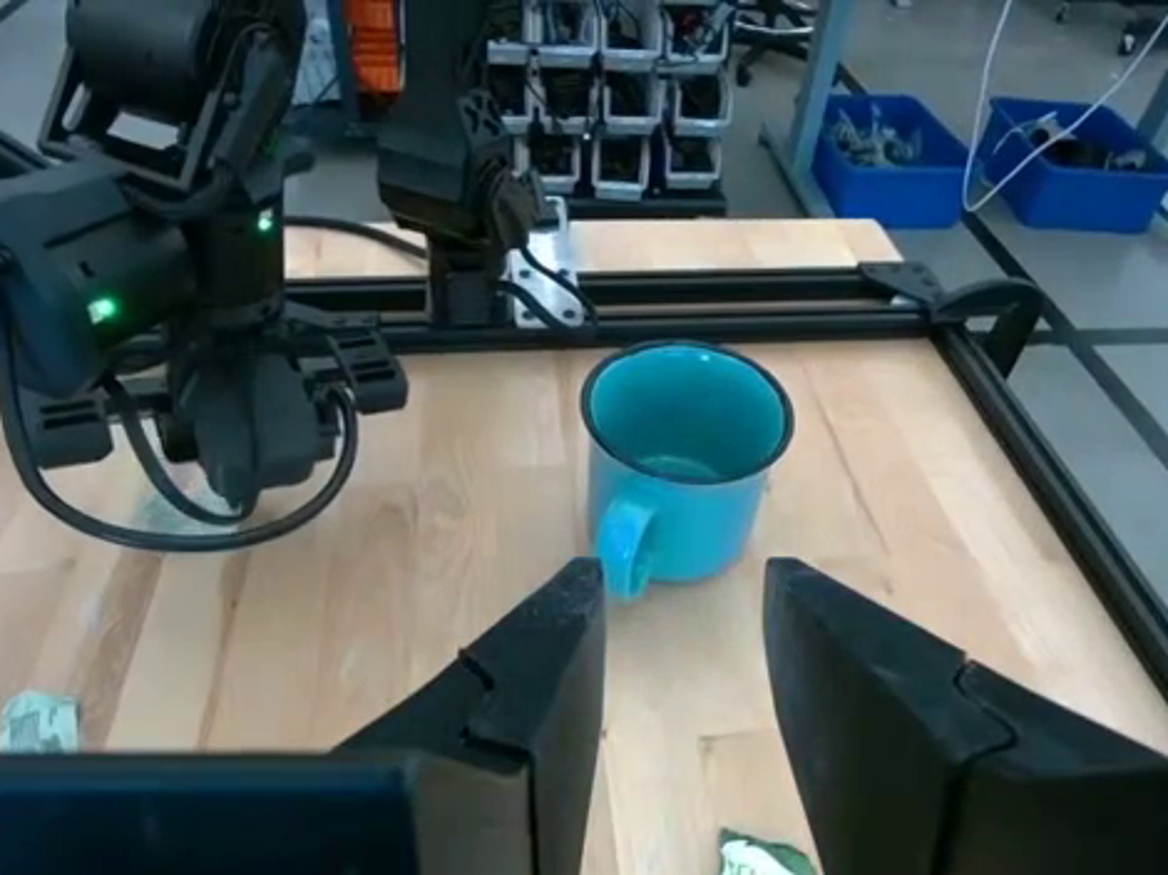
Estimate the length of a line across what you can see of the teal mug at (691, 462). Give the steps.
Actual size: about 13.3 cm
Endpoints: (683, 343), (699, 579)
Size in pixels = sqrt((699 - 683)^2 + (579 - 343)^2) = 237 px
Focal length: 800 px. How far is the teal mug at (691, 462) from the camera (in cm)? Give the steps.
Distance = focal length * actual size / size in pixels = 800 * 13.3 / 237 = 44.9 cm
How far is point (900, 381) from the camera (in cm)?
59.9
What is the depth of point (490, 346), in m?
0.594
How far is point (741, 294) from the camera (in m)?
0.654
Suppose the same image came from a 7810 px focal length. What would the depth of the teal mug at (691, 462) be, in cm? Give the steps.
Distance = focal length * actual size / size in pixels = 7810 * 13.3 / 237 = 438.3 cm
